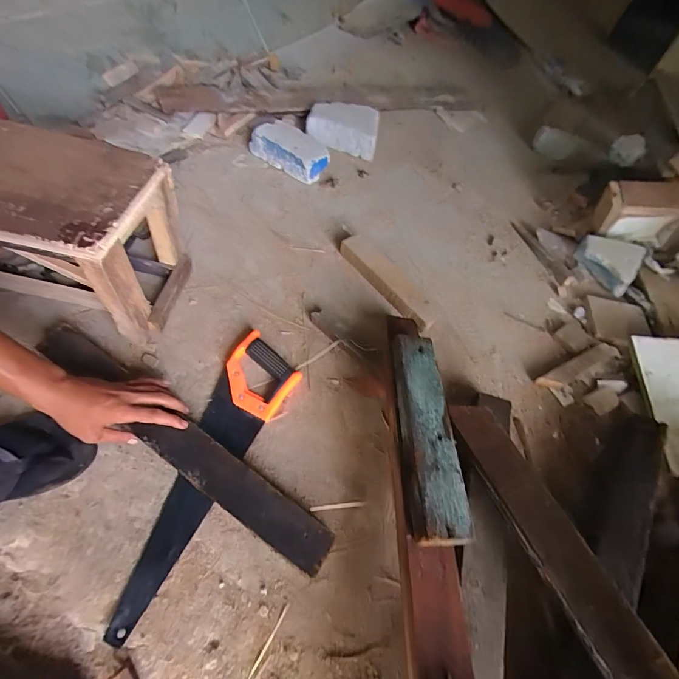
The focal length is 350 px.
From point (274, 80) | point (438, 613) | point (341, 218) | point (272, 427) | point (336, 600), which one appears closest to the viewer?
point (438, 613)

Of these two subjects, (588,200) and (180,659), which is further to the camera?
(588,200)

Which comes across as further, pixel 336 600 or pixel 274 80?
pixel 274 80

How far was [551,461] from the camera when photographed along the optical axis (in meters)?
0.604

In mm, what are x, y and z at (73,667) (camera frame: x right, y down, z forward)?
(-313, 387, 417)

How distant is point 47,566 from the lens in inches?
17.61

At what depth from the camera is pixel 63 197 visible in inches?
19.03

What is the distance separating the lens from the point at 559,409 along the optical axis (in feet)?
2.126

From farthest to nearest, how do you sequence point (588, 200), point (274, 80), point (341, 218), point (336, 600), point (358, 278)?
1. point (274, 80)
2. point (588, 200)
3. point (341, 218)
4. point (358, 278)
5. point (336, 600)

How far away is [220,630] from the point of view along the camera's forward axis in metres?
0.430

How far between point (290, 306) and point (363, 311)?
0.481ft

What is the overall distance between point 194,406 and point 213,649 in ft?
1.025

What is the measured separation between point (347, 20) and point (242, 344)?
1727 mm

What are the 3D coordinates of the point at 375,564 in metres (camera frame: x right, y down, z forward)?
(0.048, 0.304, 0.478)

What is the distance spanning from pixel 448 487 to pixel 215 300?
0.519 metres

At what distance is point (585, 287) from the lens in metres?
0.829

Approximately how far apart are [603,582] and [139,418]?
1.922 ft

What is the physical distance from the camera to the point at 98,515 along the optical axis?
0.475 meters

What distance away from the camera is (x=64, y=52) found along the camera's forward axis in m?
0.897

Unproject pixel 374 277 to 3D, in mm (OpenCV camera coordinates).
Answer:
(74, -130, 748)

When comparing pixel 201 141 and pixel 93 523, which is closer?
pixel 93 523

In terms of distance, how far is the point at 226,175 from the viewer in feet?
3.023

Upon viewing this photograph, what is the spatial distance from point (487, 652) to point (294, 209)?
2.869ft
